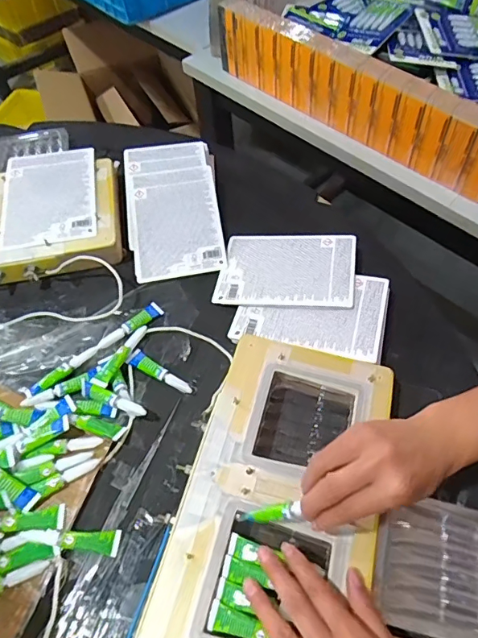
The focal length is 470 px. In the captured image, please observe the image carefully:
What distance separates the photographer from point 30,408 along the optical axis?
1.666 ft

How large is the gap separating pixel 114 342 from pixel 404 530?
0.355 meters

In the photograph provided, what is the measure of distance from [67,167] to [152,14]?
516 mm

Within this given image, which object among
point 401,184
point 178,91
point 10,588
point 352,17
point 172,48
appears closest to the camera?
point 10,588

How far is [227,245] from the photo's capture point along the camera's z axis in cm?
61.8

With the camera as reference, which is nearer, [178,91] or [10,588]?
[10,588]

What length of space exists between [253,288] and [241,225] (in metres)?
0.172

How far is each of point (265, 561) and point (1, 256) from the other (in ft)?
1.467

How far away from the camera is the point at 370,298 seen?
53.6cm

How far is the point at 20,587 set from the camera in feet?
1.409

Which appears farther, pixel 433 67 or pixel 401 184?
pixel 433 67

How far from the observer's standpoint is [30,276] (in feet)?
1.935

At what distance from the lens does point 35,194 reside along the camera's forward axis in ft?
2.063

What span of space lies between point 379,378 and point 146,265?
31.9cm

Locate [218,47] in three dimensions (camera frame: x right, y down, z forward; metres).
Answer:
(-0.038, -0.502, 0.826)

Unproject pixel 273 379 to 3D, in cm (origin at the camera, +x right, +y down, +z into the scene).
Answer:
(3.7, 6.0, 48.9)

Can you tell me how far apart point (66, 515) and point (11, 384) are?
15.9cm

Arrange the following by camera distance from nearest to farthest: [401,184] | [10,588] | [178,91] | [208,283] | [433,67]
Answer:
[10,588] → [208,283] → [401,184] → [433,67] → [178,91]

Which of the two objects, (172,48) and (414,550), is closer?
(414,550)

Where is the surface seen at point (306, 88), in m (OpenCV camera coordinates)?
(0.108, -0.373, 0.713)

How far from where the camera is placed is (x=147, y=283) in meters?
0.596

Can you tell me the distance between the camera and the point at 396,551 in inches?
16.71

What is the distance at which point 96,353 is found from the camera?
0.544 m
